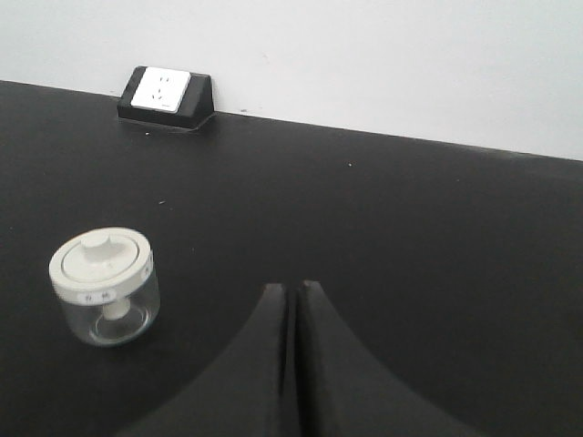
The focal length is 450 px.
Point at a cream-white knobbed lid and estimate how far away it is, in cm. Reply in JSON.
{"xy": [102, 264], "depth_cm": 37.0}
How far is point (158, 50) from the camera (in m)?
0.81
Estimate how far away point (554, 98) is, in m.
0.69
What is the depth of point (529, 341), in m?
0.42
